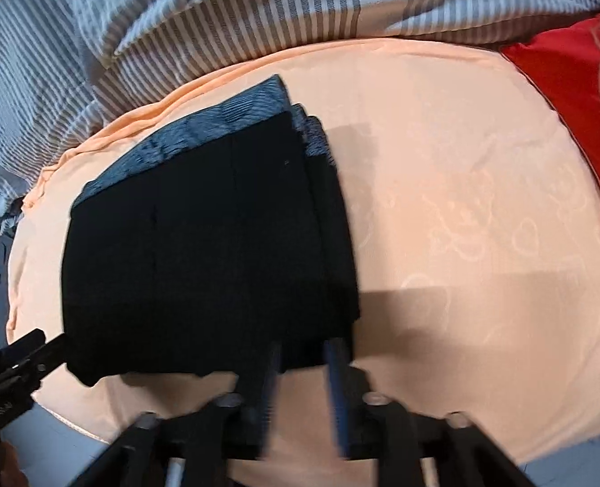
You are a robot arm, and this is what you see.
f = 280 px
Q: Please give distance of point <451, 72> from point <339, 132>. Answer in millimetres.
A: 100
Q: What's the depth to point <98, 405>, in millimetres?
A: 144
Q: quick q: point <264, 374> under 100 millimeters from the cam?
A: yes
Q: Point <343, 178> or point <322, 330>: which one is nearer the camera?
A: point <322, 330>
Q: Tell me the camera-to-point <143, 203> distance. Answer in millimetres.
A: 120
